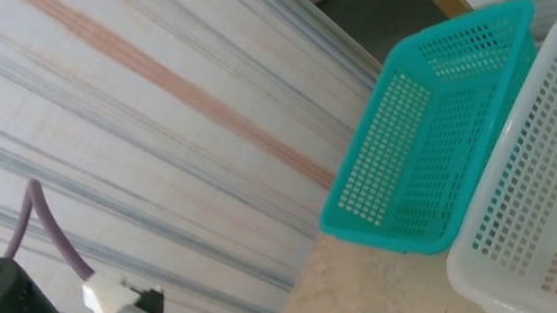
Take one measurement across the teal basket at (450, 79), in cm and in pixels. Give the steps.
Real span ≈ 35.3 cm
Edge pixels: (378, 246), (482, 9)
Span in pixels = sqrt((482 - 378)^2 + (246 - 9)^2) = 259 px
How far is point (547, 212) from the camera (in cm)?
49.1
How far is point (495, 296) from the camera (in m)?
0.403
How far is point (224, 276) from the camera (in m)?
0.827
